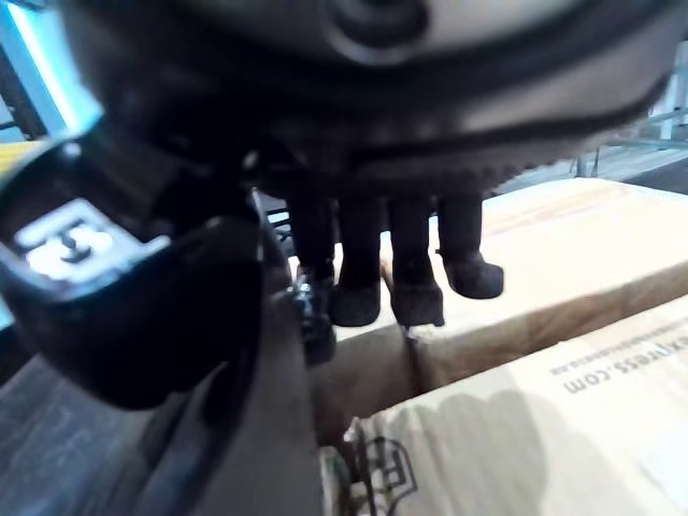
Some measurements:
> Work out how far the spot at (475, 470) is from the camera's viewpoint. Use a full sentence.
The spot at (475, 470) appears at a camera distance of 12.1 cm.
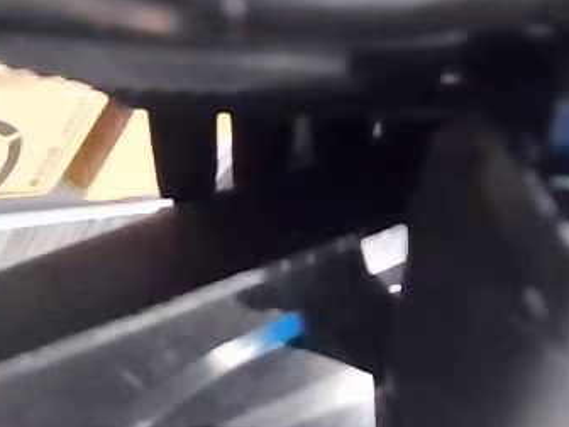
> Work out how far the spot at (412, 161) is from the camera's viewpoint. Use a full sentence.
The spot at (412, 161) appears at a camera distance of 9.0 cm.
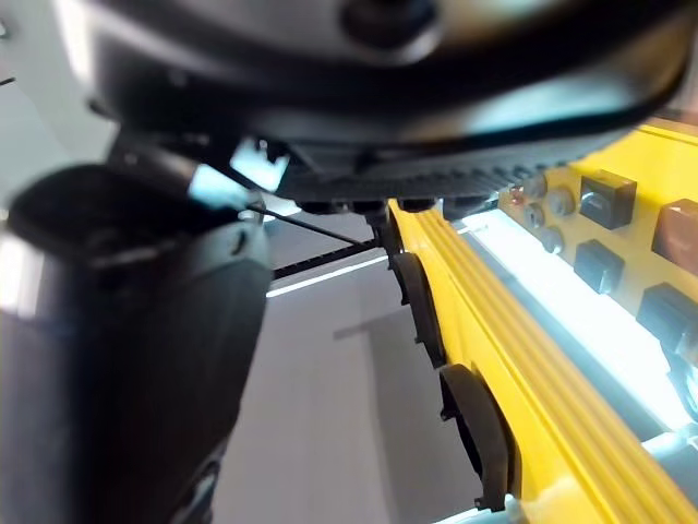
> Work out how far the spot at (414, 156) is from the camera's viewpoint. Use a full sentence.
The spot at (414, 156) appears at a camera distance of 6.0 cm.
